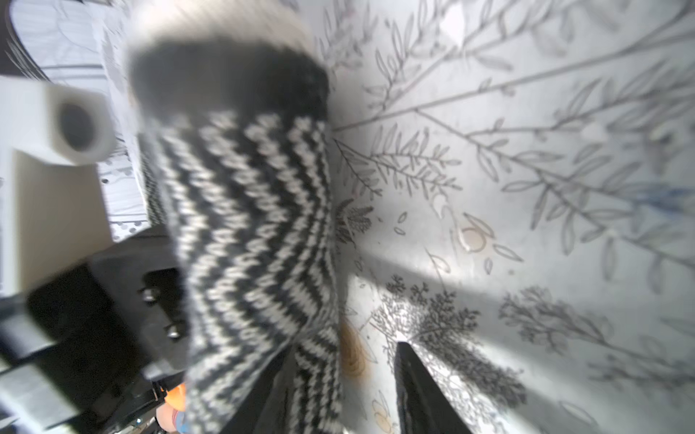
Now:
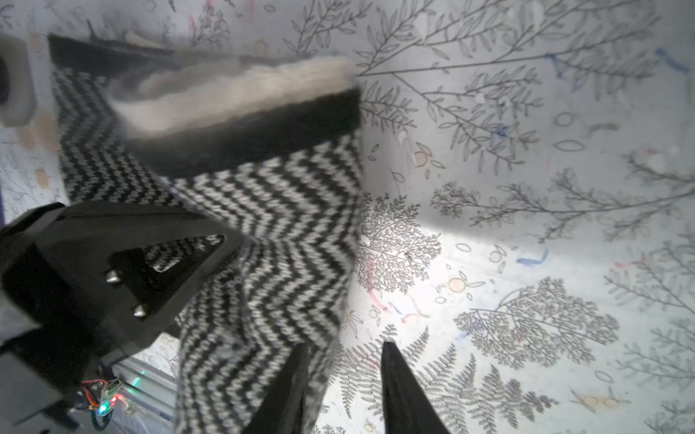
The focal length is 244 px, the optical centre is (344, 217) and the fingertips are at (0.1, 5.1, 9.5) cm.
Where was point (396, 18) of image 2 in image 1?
[414, 27]
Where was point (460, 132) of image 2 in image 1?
[549, 199]
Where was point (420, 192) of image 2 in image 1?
[478, 293]
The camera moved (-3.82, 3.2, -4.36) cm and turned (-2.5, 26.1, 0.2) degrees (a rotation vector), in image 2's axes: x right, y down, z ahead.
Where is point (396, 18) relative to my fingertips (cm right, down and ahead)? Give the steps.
Match in image 1: (414, 27)
Lens distortion: small
Without the rotation = (414, 27) rotated by (2.5, -26.1, -0.2) degrees = (300, 14)
Disparity in x = 300 − 396 = -96 px
Pixels from centre = 300 − 344 = -44 px
Depth = (focal length × move right − pixels from centre × move ahead) ÷ disparity = (244 × (-3.82) − (-44) × (-4.36)) ÷ (-96) = (-932.08 − 191.84) ÷ (-96) = -1123.92 ÷ (-96) = 11.7 cm
Right of the camera ≈ 2.5 cm
Down from the camera ≈ -8.9 cm
From the fingertips = (right, down, depth) − fingertips = (2.5, -8.9, 11.7) − (0.1, 5.1, 9.5) = (2.4, -14.0, 2.2) cm
Between the fingers? no
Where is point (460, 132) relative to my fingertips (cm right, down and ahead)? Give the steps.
Match in image 1: (549, 199)
Lens distortion: small, but non-square pixels can throw off triangulation
Depth ≈ 12.1 cm
Right of the camera ≈ 5.8 cm
Down from the camera ≈ -3.9 cm
From the fingertips = (right, down, depth) − fingertips = (5.8, -3.9, 12.1) − (0.1, 5.1, 9.5) = (5.7, -9.0, 2.6) cm
Between the fingers? no
